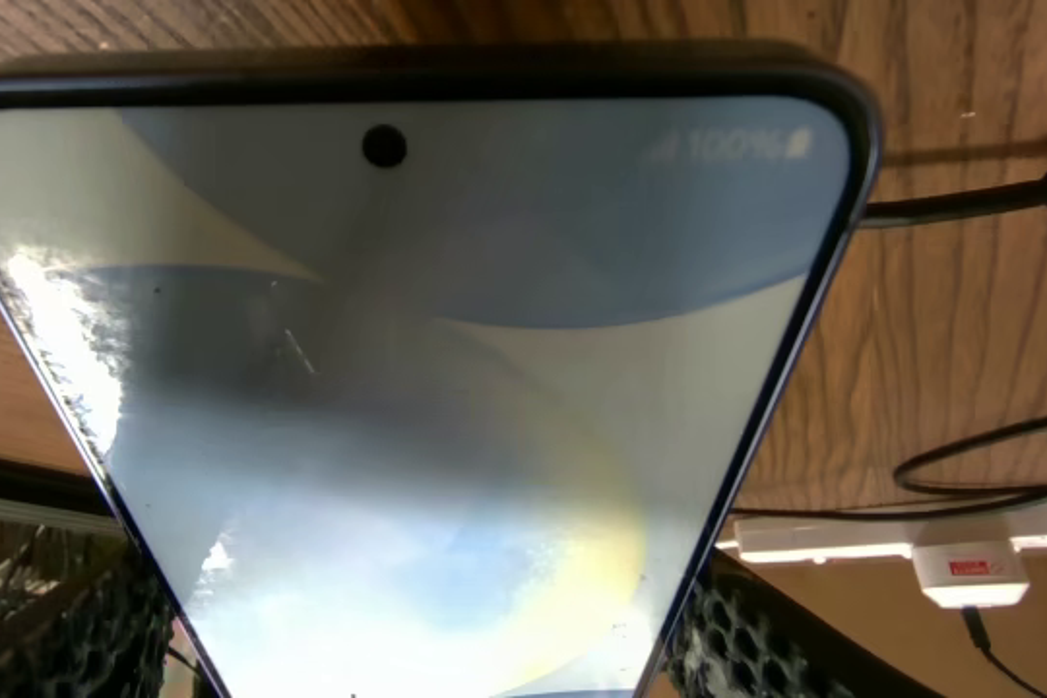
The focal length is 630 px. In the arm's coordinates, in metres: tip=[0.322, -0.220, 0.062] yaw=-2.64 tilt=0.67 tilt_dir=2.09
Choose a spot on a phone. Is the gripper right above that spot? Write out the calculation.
Phone: pixel (408, 284)
Where the gripper would land: (427, 572)
Offset right in the picture ≈ -0.002 m
Offset up in the picture ≈ 0.051 m
Picture right, in the arm's axes = (cos(yaw), sin(yaw)) = (cos(-2.64), sin(-2.64)) = (-0.877, -0.481)
Picture up, in the arm's axes = (-sin(yaw), cos(yaw)) = (0.481, -0.877)
Move = offset right × picture right + offset up × picture up = -0.002 × (-0.877, -0.481) + 0.051 × (0.481, -0.877) = (0.026, -0.044) m
New position = tip + move = (0.322, -0.220) + (0.026, -0.044) = (0.348, -0.264) m
Length of the move = √(0.026² + (-0.044)²) = 0.051 m
Lined up (within 0.02 m)? 0.051 ≥ 0.02, so no
